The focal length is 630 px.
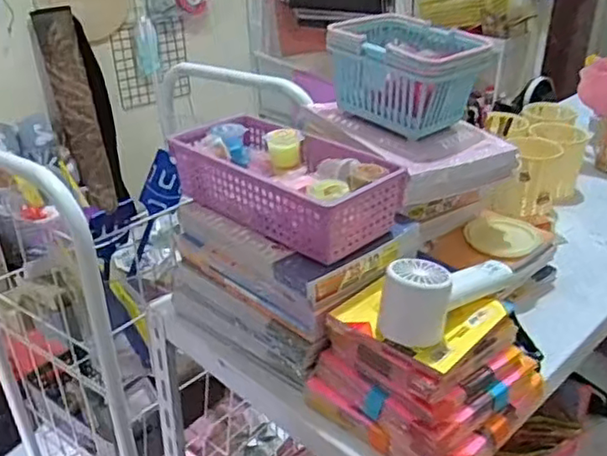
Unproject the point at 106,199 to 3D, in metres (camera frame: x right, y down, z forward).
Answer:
(-0.797, -0.113, 2.549)

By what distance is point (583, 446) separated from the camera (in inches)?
42.76

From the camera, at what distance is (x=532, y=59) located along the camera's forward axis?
2131 millimetres

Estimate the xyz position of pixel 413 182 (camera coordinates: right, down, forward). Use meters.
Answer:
(0.110, -0.046, 0.634)

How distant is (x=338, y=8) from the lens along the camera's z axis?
219.6 cm

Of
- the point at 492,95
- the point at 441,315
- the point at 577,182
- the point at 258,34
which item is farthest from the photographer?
the point at 258,34

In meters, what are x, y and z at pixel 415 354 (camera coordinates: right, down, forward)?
(0.093, 0.105, 0.523)

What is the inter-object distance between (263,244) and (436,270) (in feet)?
0.574

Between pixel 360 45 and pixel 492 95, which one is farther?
pixel 492 95

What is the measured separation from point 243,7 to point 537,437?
231.8 centimetres

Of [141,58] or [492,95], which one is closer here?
[492,95]

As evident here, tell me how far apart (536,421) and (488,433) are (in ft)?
1.698

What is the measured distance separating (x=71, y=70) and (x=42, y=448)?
1634 millimetres

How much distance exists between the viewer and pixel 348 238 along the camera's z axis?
58.3cm

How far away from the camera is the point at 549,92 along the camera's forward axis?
45.72 inches

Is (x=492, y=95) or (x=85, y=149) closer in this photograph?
(x=492, y=95)

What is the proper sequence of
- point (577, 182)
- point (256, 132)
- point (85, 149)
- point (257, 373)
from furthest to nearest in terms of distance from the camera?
point (85, 149) > point (577, 182) > point (256, 132) > point (257, 373)

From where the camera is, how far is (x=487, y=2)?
198.8 cm

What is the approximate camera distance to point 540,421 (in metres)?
1.004

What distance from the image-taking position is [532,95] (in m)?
1.171

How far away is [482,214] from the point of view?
0.782 metres

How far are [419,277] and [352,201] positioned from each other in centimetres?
9.4

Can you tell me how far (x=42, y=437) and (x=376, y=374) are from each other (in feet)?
2.857
